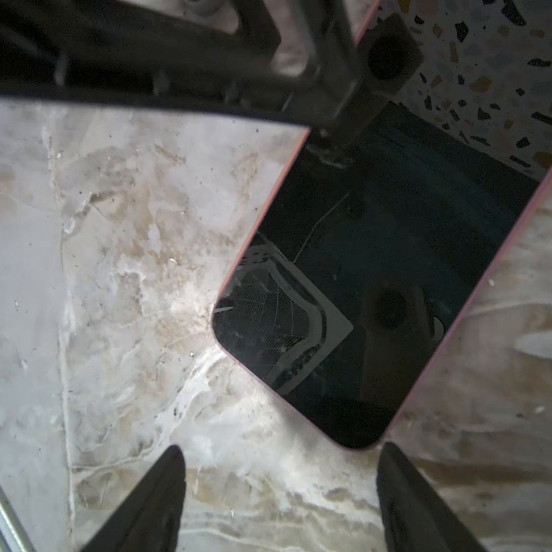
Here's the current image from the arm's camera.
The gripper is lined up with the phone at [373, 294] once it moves 0.035 m right and 0.031 m up.
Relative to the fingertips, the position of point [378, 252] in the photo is higher.
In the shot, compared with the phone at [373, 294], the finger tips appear lower.
